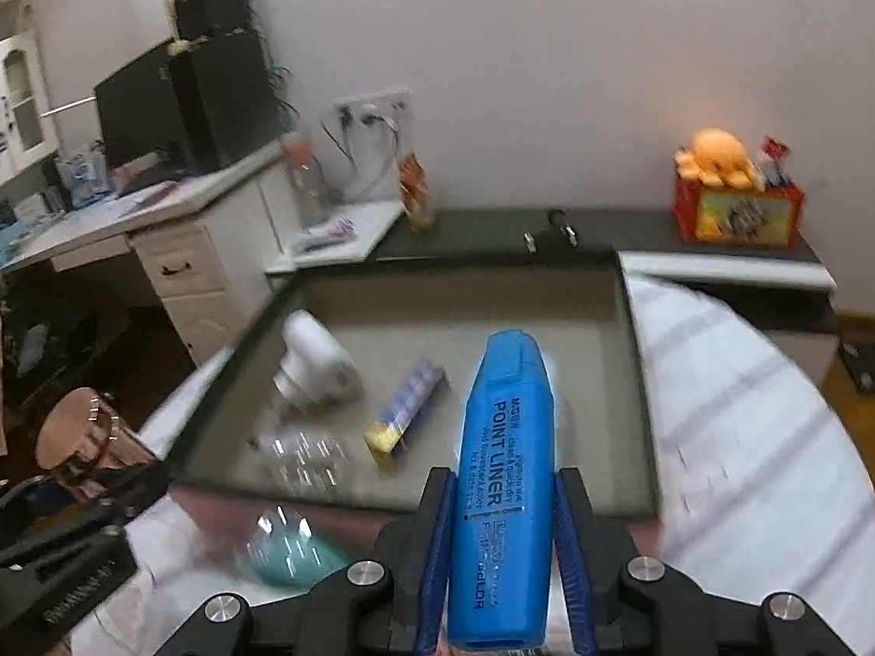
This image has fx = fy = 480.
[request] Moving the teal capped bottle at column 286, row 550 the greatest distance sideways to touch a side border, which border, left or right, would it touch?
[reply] right
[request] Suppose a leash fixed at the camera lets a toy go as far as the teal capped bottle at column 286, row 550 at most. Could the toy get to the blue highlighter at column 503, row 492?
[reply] yes
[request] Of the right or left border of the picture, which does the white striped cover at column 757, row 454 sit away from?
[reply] left
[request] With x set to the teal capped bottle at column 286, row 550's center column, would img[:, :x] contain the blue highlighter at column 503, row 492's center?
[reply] no
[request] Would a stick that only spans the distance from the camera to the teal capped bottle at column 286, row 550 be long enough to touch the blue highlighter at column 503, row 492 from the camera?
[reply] yes
